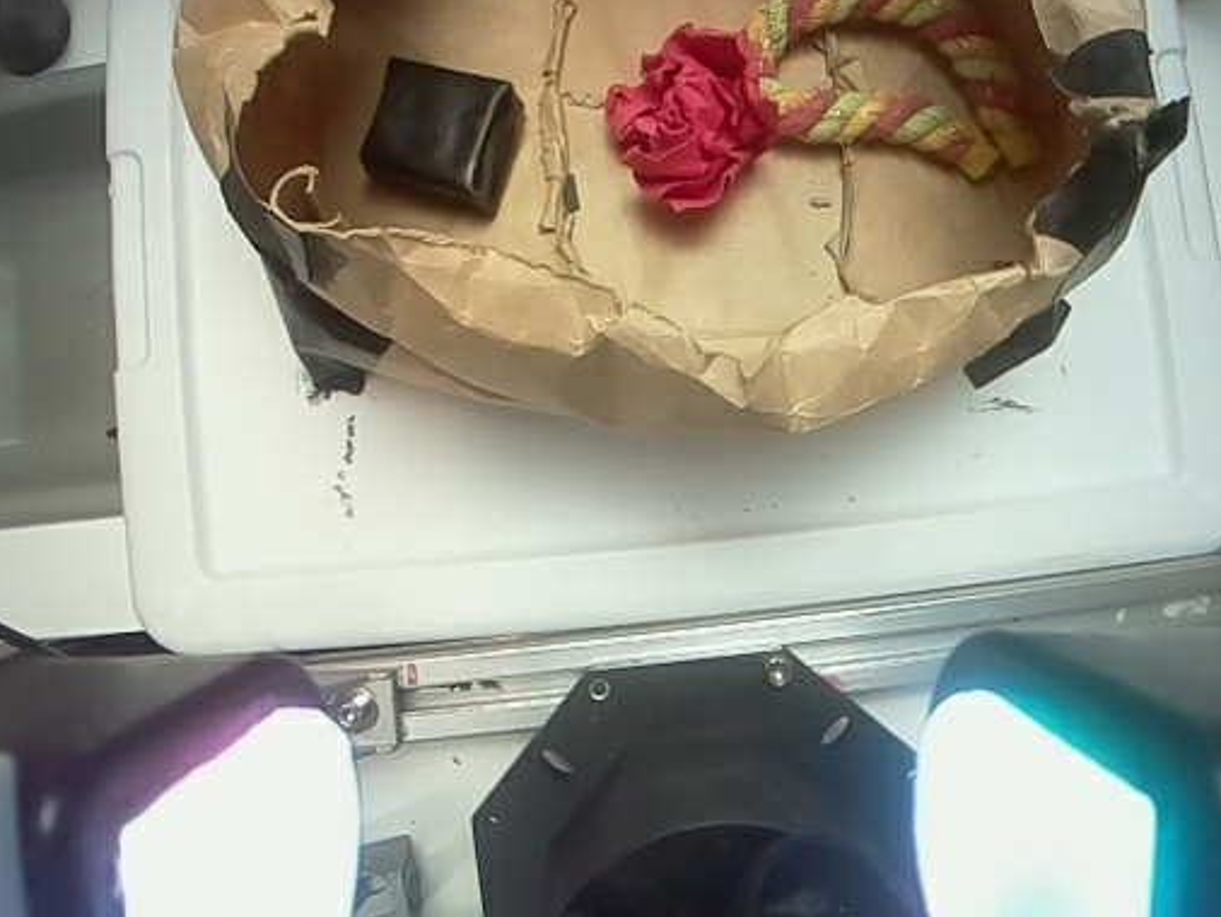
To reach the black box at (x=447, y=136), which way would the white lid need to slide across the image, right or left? left
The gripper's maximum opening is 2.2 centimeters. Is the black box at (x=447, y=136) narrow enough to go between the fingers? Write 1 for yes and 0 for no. 0
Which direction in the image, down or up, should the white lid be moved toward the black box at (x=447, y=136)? up
